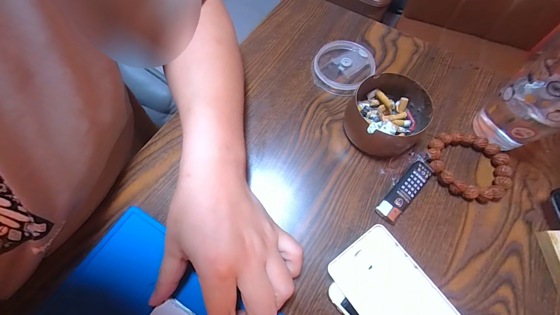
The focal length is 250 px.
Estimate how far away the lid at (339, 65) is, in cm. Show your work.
Edges: (311, 67), (375, 67)
Real size ~ 8.7 cm
Size in the image = 375 - 311 = 64 px
Depth = focal length * real size / size in the image = 250 * 8.7 / 64 = 34.0 cm
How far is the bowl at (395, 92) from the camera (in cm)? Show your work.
Edges: (344, 113), (433, 112)
Real size ~ 10.4 cm
Size in the image = sqrt((433 - 344)**2 + (113 - 112)**2) = 89 px
Depth = focal length * real size / size in the image = 250 * 10.4 / 89 = 29.2 cm
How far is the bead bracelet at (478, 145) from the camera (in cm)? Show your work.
Edges: (431, 167), (511, 167)
Real size ~ 9.2 cm
Size in the image = 511 - 431 = 80 px
Depth = focal length * real size / size in the image = 250 * 9.2 / 80 = 28.8 cm
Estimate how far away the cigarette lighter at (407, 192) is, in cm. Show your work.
Edges: (427, 163), (383, 218)
Real size ~ 7.8 cm
Size in the image = sqrt((427 - 383)**2 + (218 - 163)**2) = 70 px
Depth = focal length * real size / size in the image = 250 * 7.8 / 70 = 27.9 cm
